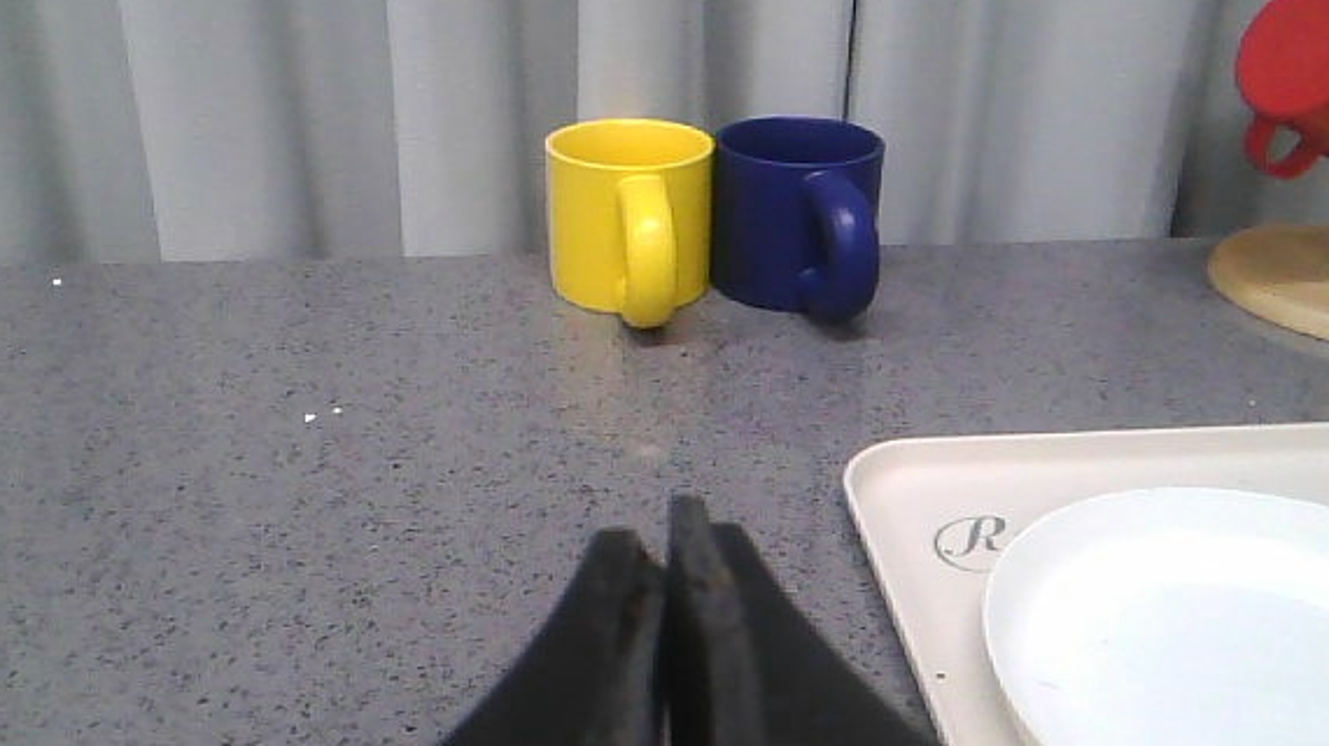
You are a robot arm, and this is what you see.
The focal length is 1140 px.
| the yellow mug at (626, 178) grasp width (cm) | 8 |
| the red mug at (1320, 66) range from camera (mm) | 511 |
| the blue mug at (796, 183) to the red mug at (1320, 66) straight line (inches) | 9 |
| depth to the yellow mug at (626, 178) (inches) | 22 |
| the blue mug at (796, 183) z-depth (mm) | 568 |
